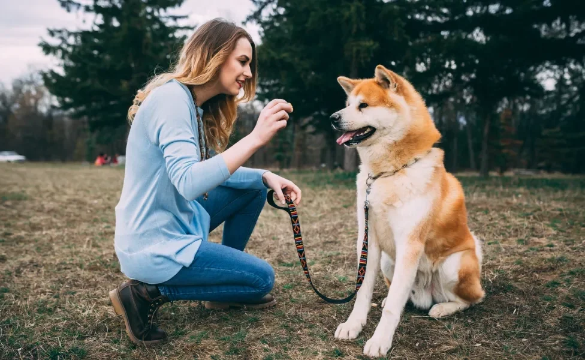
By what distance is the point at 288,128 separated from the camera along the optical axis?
72.9 feet

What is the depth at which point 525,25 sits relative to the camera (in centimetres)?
943

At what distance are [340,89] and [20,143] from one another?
33.3 m

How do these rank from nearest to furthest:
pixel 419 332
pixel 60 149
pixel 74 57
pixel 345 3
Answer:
pixel 419 332
pixel 345 3
pixel 74 57
pixel 60 149

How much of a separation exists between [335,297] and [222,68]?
168 cm

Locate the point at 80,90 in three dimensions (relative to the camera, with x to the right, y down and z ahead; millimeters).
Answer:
(-9160, -3863, 17297)

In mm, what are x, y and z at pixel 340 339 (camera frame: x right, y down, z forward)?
(254, 848, 2139)

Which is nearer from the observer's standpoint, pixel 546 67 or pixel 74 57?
pixel 546 67

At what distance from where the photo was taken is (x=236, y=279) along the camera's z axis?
217cm

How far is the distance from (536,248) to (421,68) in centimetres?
725

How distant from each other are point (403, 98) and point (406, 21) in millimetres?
8348

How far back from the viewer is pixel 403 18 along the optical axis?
9594 millimetres

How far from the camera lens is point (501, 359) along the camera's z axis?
6.32 feet

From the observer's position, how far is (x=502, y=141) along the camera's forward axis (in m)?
22.1

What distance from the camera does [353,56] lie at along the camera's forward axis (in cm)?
905

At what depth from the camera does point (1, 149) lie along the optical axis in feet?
113

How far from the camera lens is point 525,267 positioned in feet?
10.2

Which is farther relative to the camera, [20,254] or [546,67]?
[546,67]

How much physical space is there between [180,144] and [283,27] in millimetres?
10289

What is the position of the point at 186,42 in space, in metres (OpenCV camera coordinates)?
(-0.60, -0.77, 2.25)

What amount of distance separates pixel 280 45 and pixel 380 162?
859 centimetres

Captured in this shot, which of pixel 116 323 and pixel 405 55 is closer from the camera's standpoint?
pixel 116 323

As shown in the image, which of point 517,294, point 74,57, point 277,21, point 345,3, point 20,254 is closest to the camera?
point 517,294
